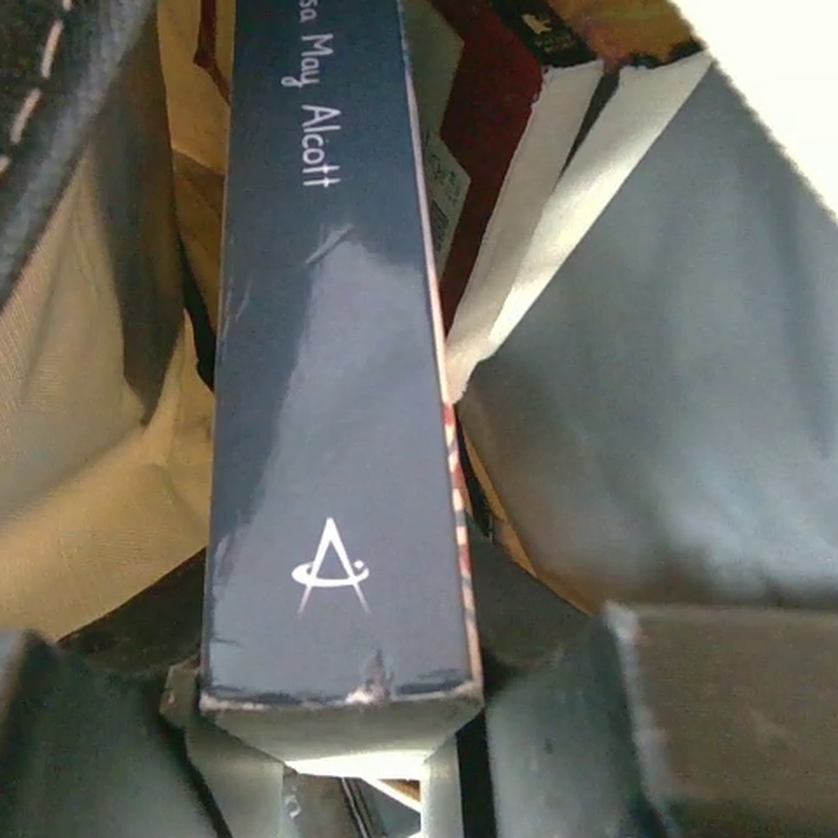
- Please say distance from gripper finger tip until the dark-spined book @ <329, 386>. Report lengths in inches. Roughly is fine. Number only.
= 3
